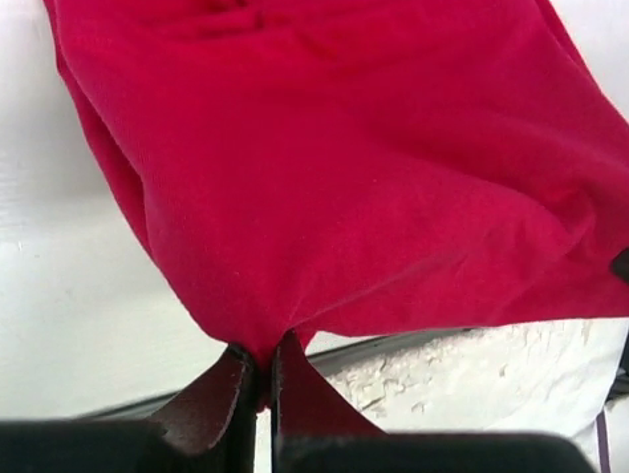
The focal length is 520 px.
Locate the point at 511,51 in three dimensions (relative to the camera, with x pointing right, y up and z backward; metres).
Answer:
(0.090, 0.084, -0.244)

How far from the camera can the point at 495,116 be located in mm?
219

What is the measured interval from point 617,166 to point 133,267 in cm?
21.0

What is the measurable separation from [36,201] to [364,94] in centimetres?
15.3

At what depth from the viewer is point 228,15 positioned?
0.734 feet

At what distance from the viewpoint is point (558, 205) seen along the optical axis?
0.194 m

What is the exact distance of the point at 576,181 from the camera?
0.192 meters

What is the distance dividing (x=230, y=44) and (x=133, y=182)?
0.073m

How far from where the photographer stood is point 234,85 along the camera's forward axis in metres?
0.223

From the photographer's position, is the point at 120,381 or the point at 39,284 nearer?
the point at 39,284

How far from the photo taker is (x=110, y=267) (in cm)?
24.5

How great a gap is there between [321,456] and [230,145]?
7.01 inches

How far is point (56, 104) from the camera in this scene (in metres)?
0.215

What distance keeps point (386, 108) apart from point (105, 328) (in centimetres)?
17.3

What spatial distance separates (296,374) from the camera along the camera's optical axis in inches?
4.11

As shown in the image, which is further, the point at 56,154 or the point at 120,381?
the point at 120,381

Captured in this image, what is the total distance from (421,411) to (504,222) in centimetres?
22.0

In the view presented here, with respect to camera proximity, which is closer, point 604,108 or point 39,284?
point 604,108

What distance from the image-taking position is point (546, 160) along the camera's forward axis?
0.648 feet

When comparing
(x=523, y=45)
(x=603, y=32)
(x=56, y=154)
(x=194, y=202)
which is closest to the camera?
(x=194, y=202)

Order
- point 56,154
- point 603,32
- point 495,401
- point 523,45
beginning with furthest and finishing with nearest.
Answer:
point 495,401, point 603,32, point 523,45, point 56,154

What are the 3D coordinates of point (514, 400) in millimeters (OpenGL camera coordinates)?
(152, -125, -392)

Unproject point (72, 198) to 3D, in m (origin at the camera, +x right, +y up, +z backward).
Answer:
(-0.109, 0.017, -0.229)
